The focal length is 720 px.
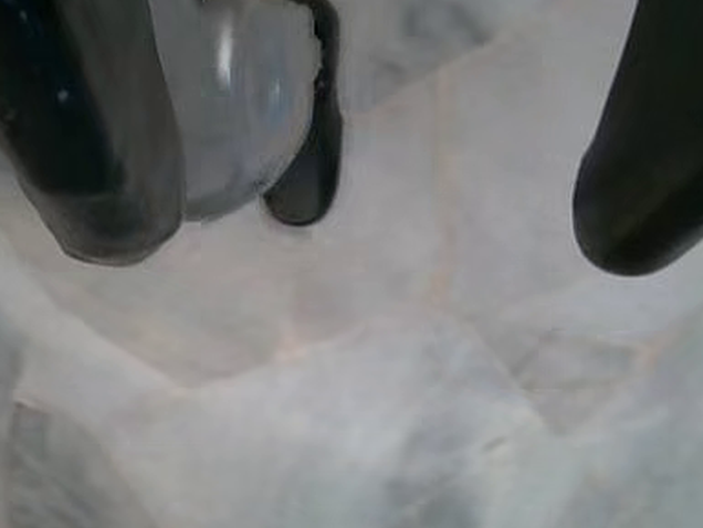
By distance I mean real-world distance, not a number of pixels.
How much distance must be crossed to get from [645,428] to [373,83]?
1.242 feet

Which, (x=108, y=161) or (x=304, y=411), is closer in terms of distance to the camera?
(x=108, y=161)

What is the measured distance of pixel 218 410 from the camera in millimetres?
634

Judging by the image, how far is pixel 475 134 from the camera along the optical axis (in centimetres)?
61.3

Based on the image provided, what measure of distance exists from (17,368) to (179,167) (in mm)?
610

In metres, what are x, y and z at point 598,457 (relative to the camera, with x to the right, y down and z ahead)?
(0.213, 0.168, 0.636)

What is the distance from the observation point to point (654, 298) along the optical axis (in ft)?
2.06

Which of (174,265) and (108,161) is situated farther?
(174,265)

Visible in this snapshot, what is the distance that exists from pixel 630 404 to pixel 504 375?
0.366ft

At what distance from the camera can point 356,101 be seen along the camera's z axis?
0.61 m

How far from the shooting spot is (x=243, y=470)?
637mm

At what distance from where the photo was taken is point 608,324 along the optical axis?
2.062ft

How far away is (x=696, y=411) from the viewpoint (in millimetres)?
633

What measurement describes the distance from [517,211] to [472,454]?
0.703 ft

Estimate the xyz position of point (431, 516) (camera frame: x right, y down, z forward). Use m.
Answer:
(0.070, 0.221, 0.638)

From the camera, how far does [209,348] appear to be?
63.0cm

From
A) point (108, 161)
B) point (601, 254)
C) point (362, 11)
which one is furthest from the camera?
point (362, 11)

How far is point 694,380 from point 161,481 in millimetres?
474

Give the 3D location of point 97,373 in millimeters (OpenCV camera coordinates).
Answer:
(-226, 98, 634)

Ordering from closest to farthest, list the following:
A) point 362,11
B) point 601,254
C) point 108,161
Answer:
1. point 108,161
2. point 601,254
3. point 362,11

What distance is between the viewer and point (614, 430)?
634 millimetres
